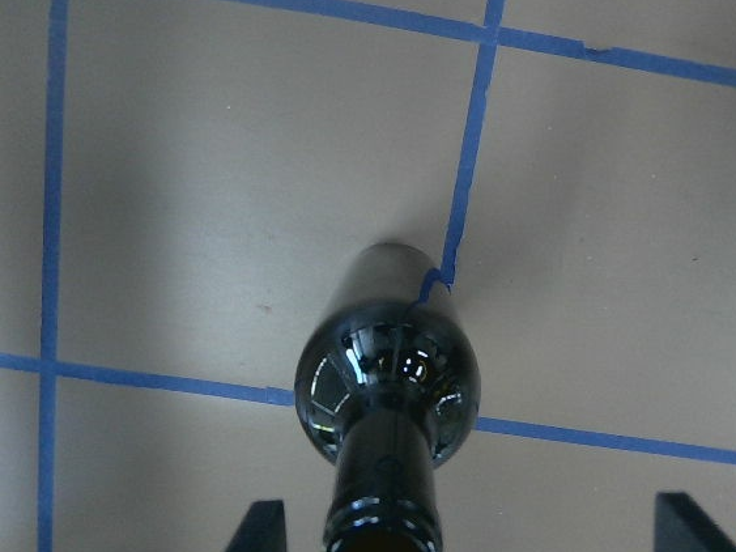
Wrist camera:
> What's the approach distance from the fingertips to the bottle?
In the gripper's forward direction, the gap from the tips to the bottle measures 5.1 cm.
> sideways offset the bottle vs gripper
The lateral shift required before the jaws line up with the bottle is 2.4 cm left.
